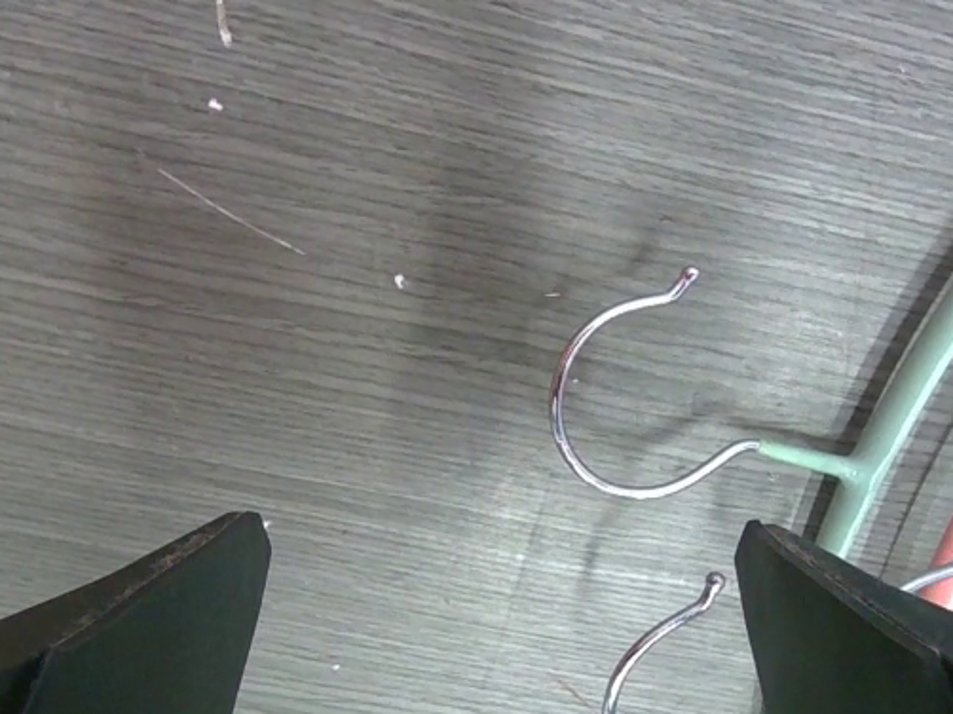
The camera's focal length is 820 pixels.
Right now, the hook near (669, 295) is 3 in from the gripper tips.
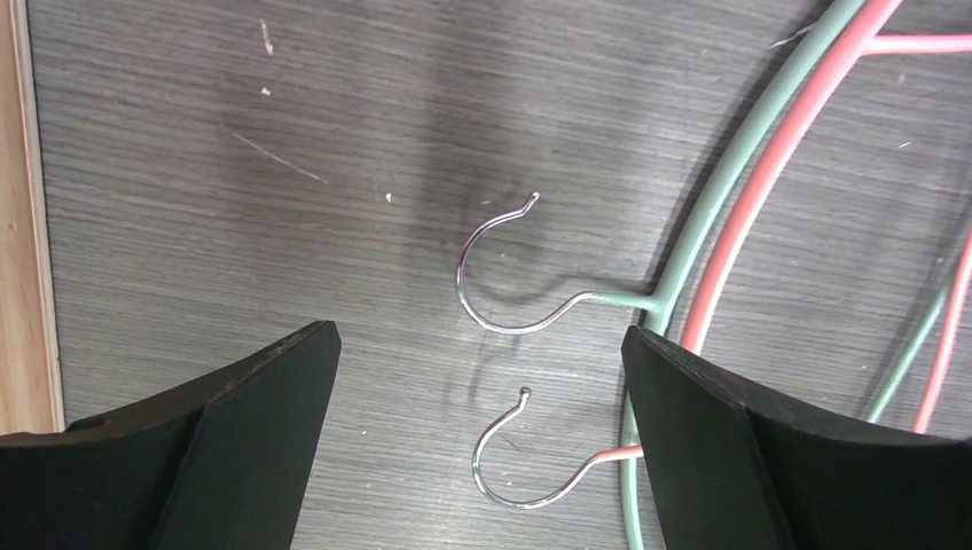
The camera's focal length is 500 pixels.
Right now, the hook near (622, 453) is 5 in from the gripper tips.
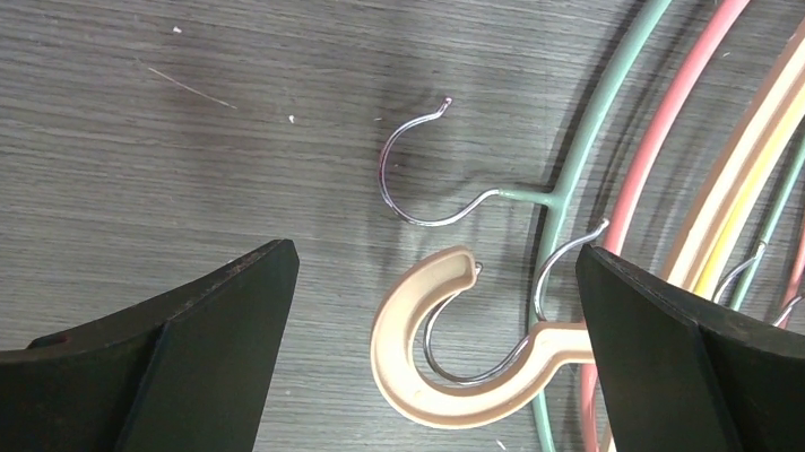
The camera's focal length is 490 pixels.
Right now, the beige hook near (440, 406) is 3 in from the gripper tips.
